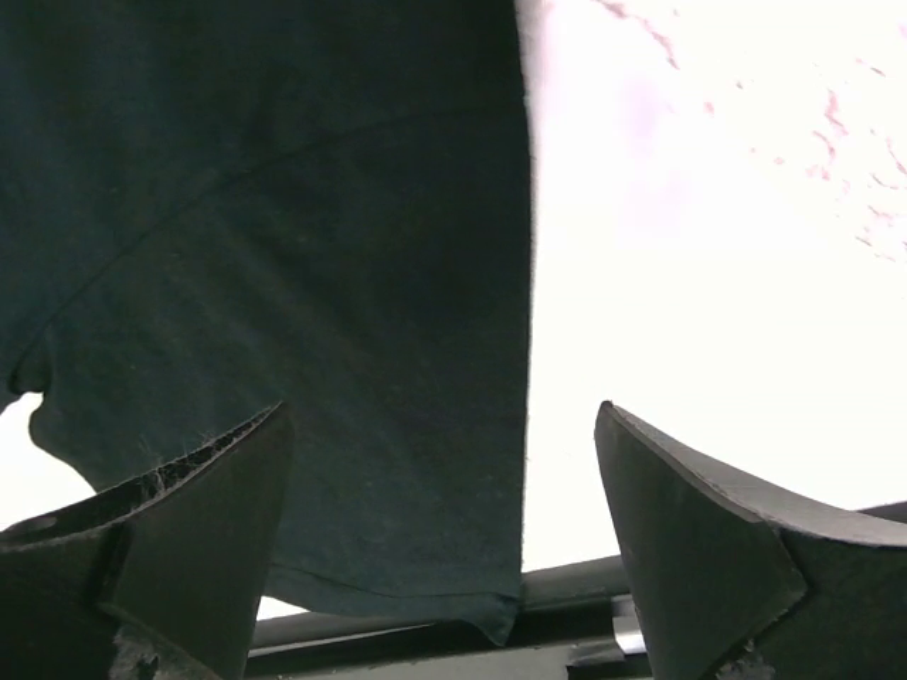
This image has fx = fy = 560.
Q1. Could you tell me how far to the left or right the black cloth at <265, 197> is from the fingers in centimeters?
A1. left by 5.8

Q2. Tool tip moves 3cm along its heading. Still short of the black cloth afterwards? Answer yes or no.
A2. yes

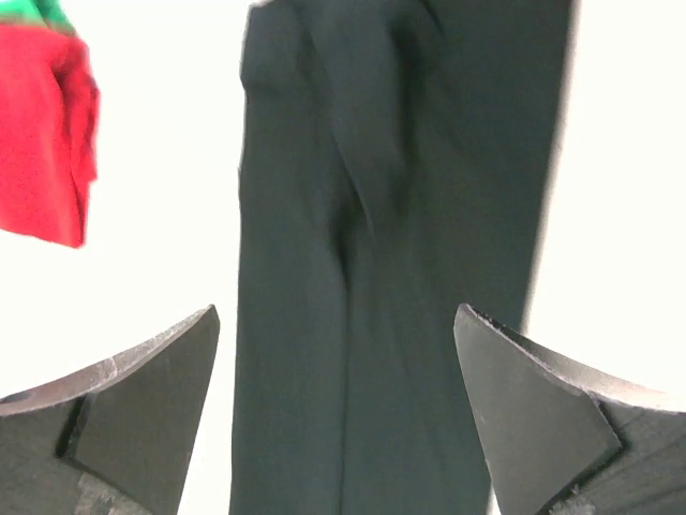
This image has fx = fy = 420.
Q3. Could you tell me how far to the left or right the black cloth at <401, 115> is from the fingers in centimeters?
A3. right by 4.7

Q4. Tool tip moves 50cm along its heading. Still short of the black cloth at <401, 115> afterwards? Answer yes or no.
A4. no

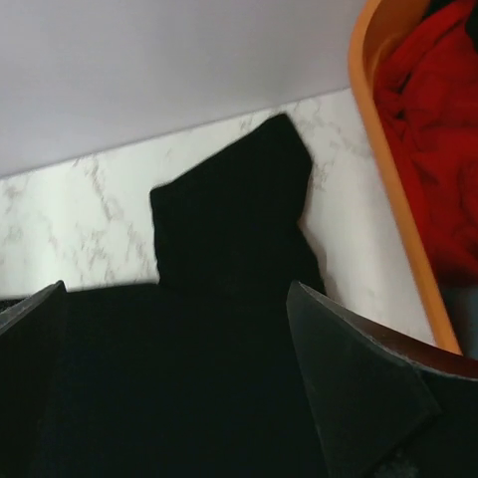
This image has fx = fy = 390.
Q5. Could you tell me how far to the left or right the orange basket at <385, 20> is from the fingers in centimeters?
A5. right by 13.4

Q6. Tool tip moves 50cm along its heading. Still short of the black cloth at <230, 241> afterwards? Answer yes or no.
A6. no

